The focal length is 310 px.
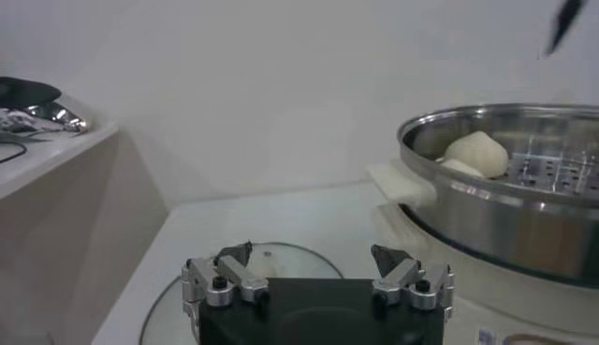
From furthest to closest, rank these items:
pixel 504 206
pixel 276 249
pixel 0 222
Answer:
pixel 0 222 → pixel 276 249 → pixel 504 206

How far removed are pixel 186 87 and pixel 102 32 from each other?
17.5 cm

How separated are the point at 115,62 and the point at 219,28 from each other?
21.6 centimetres

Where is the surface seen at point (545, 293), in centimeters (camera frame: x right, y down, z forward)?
(19.5, 9.6, 24.3)

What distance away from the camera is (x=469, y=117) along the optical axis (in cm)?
43.1

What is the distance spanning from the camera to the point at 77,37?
57.4cm

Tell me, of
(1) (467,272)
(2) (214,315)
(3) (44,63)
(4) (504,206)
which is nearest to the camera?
(2) (214,315)

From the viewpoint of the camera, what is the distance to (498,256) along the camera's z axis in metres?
0.253

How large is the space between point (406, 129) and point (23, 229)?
2.927 feet

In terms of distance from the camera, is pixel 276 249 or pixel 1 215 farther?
pixel 1 215

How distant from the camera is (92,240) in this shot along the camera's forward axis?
0.759 metres

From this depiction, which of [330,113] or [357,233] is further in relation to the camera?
[330,113]

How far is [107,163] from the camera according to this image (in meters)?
0.680

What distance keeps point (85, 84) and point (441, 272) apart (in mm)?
712

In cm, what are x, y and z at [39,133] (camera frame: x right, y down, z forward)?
(-48.3, -7.4, 56.3)

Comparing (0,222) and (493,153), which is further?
(0,222)

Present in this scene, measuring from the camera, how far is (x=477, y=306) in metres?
0.290

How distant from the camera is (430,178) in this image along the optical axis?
0.285m

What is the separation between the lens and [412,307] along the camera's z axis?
0.142m

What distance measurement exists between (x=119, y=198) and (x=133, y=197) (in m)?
0.032

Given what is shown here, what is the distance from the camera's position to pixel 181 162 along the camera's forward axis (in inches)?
27.12

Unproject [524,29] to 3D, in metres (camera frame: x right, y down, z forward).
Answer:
(0.450, -0.289, 0.613)

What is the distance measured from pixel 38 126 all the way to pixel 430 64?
76.6 centimetres
